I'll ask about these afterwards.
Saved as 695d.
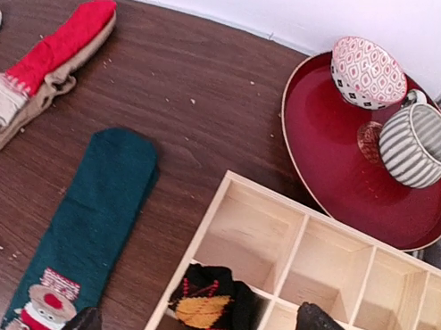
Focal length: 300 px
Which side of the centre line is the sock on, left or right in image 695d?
left

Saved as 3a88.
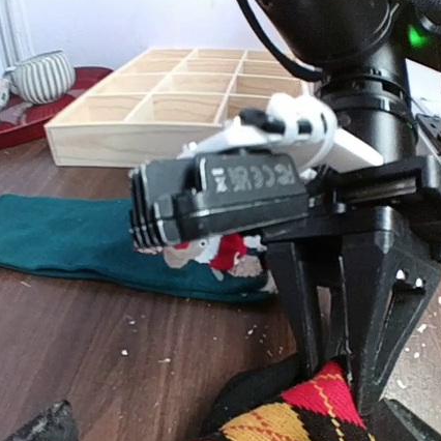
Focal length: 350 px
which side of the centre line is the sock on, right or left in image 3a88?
left

